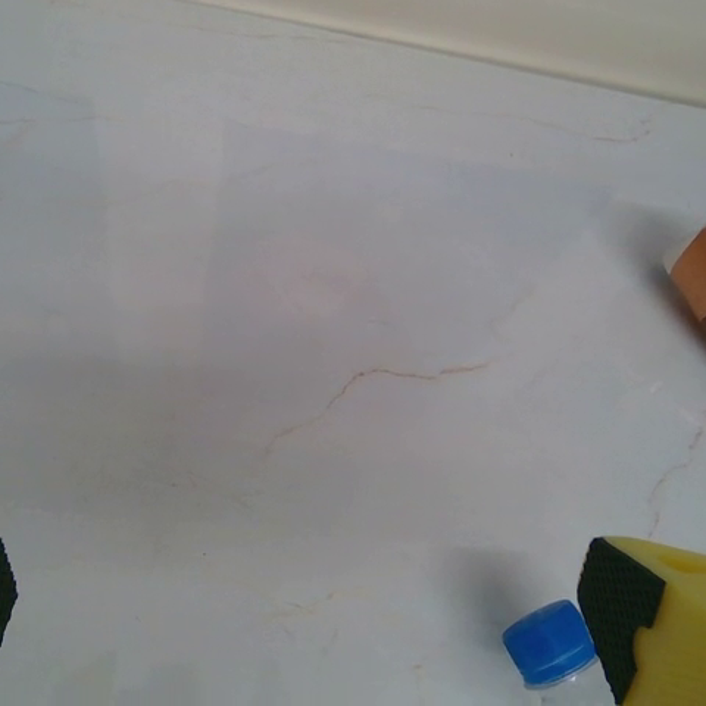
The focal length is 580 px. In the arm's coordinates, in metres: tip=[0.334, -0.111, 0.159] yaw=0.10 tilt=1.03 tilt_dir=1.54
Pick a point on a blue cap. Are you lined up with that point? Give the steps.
Blue cap: pixel (549, 643)
Spot straight below the gripper: (211, 650)
Error right in the picture ≈ 0.112 m
Error up in the picture ≈ -0.001 m
Picture right, in the arm's axes = (cos(yaw), sin(yaw)) = (cos(0.10), sin(0.10)) = (0.995, 0.100)
Picture up, in the arm's axes = (-sin(yaw), cos(yaw)) = (-0.100, 0.995)
Move = error right × picture right + error up × picture up = 0.112 × (0.995, 0.100) + (-0.001) × (-0.100, 0.995) = (0.112, 0.010) m
Target = tip + move = (0.334, -0.111) + (0.112, 0.010) = (0.446, -0.101) m
Distance to move = √(0.112² + 0.010²) = 0.112 m
Lined up (within 0.02 m)? 0.112 ≥ 0.02, so no
